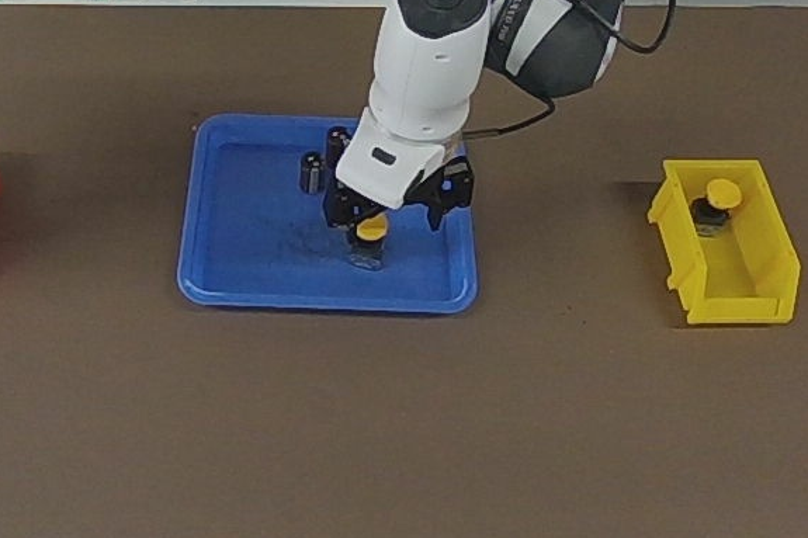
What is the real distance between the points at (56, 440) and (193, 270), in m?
0.225
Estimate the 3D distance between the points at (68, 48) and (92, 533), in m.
0.644
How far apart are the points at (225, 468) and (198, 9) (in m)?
0.656
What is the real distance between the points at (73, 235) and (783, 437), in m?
0.801
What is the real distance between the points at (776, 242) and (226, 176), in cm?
63.2
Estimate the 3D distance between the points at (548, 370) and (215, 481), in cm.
37.1
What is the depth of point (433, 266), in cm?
100.0
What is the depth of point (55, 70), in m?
1.168
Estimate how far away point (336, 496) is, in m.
0.849
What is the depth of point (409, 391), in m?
0.916
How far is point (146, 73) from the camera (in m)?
1.168
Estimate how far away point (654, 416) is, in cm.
89.9
